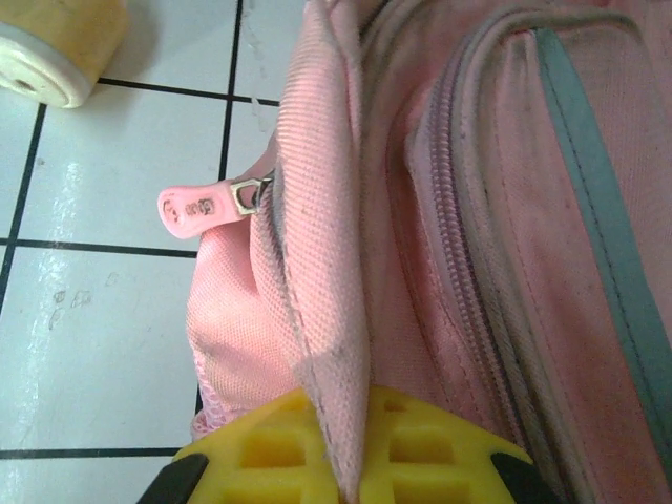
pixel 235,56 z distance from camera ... 258 mm
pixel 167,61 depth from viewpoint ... 249 mm
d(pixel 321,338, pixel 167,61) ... 246 mm
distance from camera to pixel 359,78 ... 74 mm
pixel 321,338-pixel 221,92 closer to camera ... pixel 321,338
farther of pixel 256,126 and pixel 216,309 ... pixel 256,126
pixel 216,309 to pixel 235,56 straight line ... 212 mm
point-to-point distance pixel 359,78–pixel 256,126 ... 190 mm
